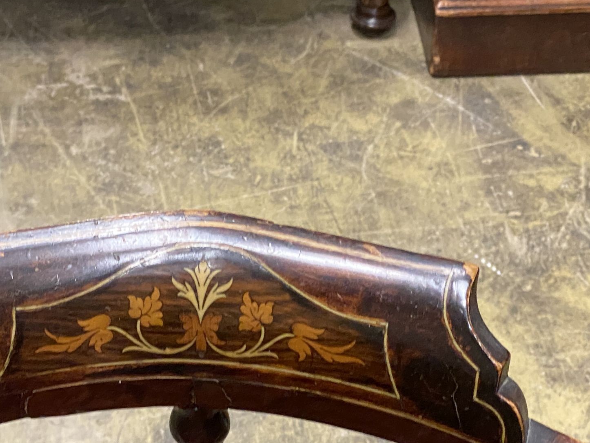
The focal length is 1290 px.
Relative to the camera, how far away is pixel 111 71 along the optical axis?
8.10 feet

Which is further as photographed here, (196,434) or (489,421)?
(196,434)

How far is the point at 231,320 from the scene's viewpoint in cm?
66

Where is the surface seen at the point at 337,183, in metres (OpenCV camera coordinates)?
(0.07, -0.06, 2.24)

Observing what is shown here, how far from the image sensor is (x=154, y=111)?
2381mm

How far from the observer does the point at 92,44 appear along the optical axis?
8.31 ft

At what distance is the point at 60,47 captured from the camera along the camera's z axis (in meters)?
2.52

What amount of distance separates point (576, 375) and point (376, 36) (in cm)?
93

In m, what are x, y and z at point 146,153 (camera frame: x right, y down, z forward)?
(-0.26, -0.12, 2.28)

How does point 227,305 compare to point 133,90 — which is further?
point 133,90

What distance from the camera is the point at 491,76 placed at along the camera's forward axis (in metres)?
2.50

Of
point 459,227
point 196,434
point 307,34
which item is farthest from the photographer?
point 307,34

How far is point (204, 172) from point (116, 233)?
5.21ft

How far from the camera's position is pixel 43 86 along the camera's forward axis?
243cm

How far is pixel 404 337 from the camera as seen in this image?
0.65 m

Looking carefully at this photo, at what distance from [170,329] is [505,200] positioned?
1611mm

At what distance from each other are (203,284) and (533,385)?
132 cm

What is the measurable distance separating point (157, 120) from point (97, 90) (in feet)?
0.48

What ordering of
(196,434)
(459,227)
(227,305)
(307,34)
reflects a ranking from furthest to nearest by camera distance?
(307,34) → (459,227) → (196,434) → (227,305)

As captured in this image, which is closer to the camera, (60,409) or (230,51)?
(60,409)

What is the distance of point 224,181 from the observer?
2234 mm

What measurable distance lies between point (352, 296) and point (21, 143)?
1730 mm

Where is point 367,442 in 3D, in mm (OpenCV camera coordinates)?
(102, 313, 1815)
